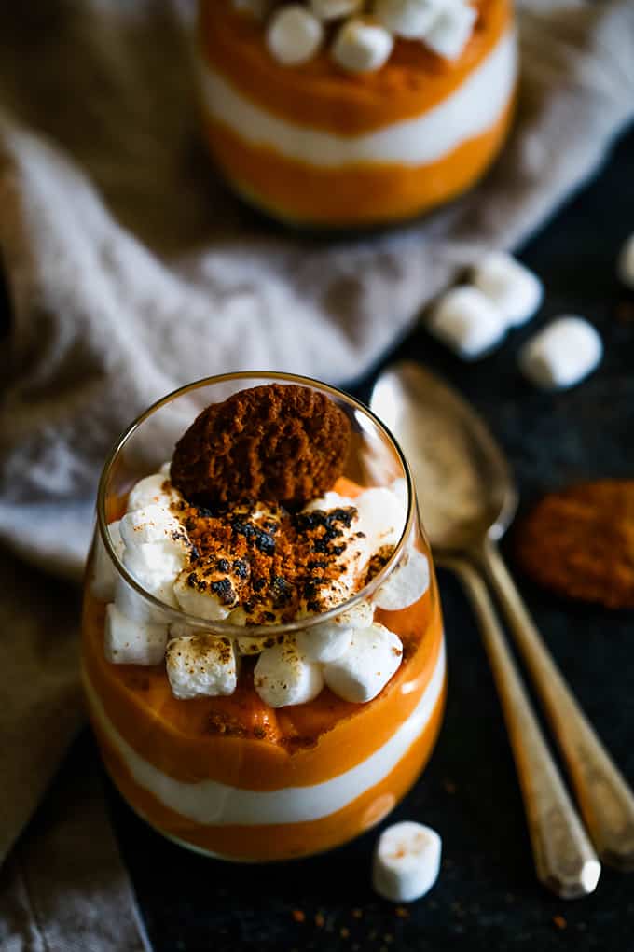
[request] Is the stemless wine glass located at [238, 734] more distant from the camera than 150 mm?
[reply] Yes.
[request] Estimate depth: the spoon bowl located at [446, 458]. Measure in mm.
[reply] 427
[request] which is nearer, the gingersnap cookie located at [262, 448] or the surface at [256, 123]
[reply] gingersnap cookie located at [262, 448]
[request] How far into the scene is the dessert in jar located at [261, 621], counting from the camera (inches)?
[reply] 12.5
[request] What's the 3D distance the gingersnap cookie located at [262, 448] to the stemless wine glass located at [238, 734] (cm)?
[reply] 5.3
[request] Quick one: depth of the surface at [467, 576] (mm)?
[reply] 407
